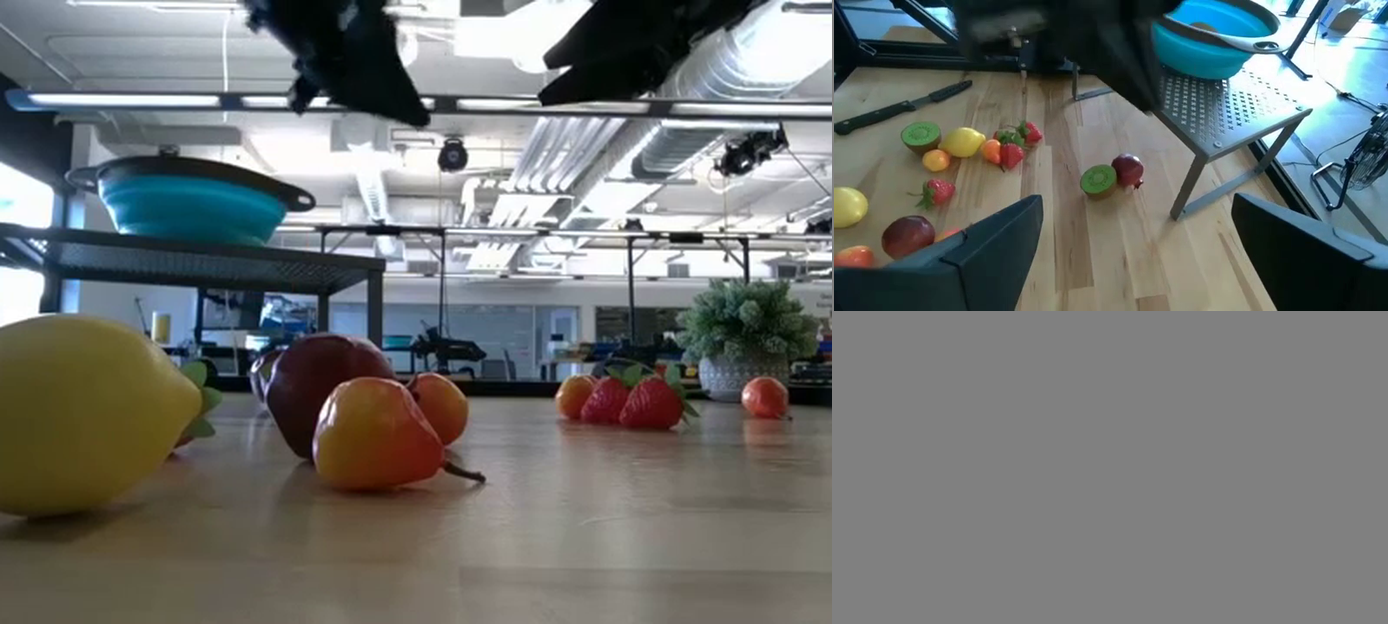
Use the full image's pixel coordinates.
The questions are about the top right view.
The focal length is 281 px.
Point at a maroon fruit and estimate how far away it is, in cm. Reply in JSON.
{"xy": [1128, 168], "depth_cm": 39.6}
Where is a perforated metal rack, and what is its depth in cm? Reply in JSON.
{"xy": [1223, 104], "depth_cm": 36.5}
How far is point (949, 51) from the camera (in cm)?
57.3
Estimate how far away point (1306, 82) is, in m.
2.60
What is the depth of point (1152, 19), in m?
0.18
